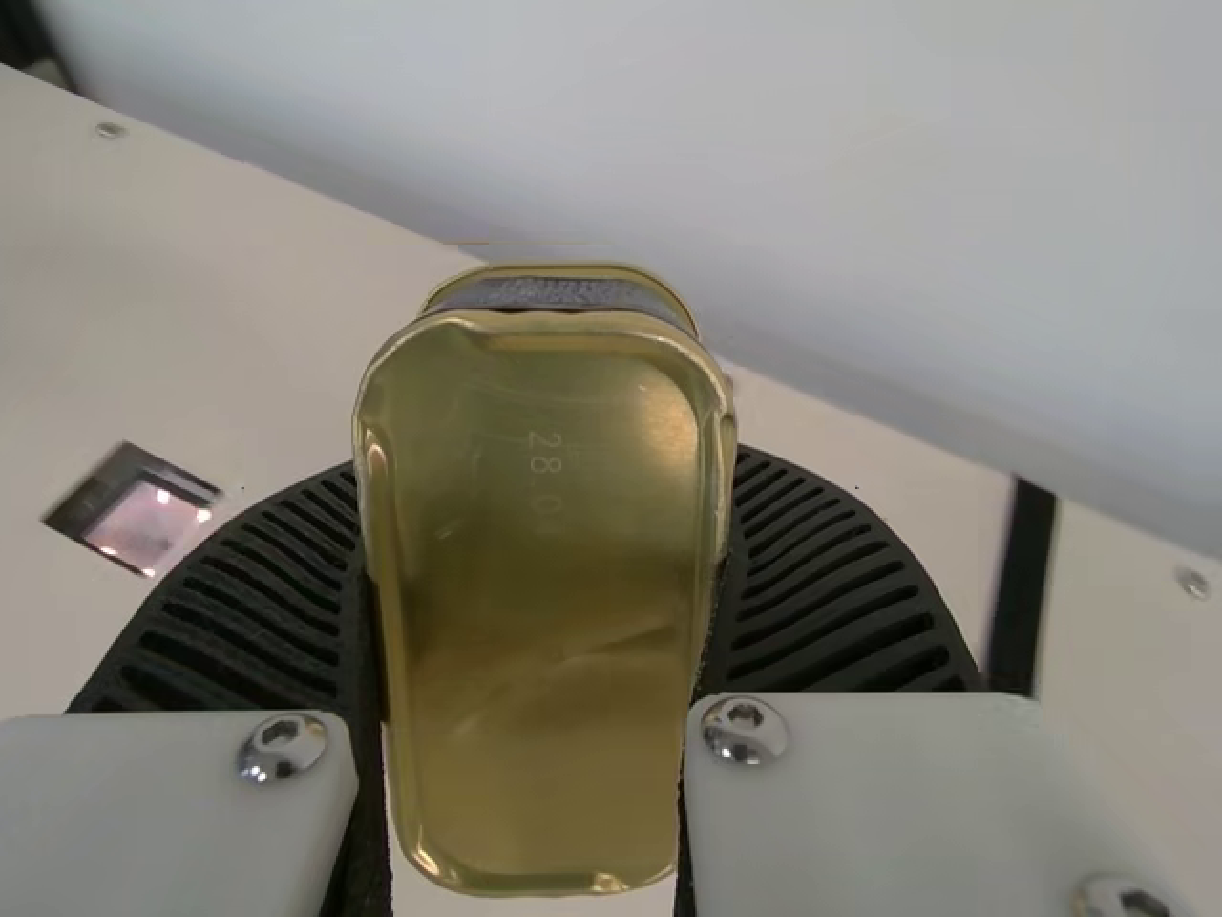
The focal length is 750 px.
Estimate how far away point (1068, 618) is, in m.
0.357
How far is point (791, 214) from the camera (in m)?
0.395
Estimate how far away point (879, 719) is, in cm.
6.4
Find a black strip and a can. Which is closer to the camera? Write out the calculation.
Black strip: at (1033, 511), depth ≈ 39.0 cm
Can: at (545, 421), depth ≈ 8.9 cm
Depths: 8.9 < 39.0
Answer: can
